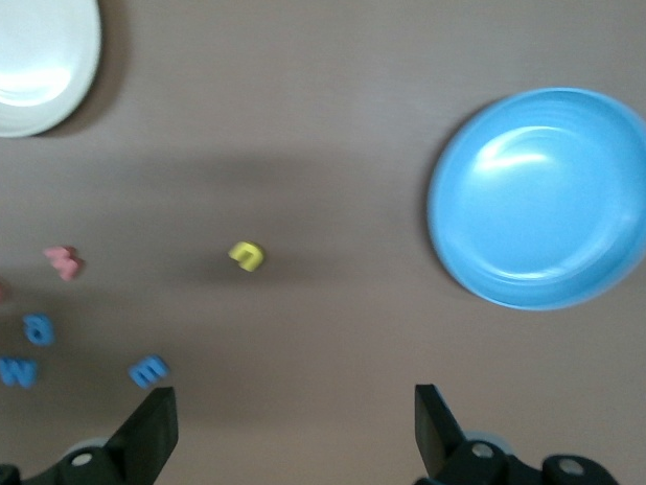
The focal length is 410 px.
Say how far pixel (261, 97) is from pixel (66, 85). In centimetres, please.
18.0 centimetres.

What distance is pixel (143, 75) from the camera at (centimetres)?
37.2 centimetres.

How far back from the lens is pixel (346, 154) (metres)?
0.378 metres.

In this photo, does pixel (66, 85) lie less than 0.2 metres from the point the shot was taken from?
Nope.

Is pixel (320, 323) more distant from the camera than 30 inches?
Nope.

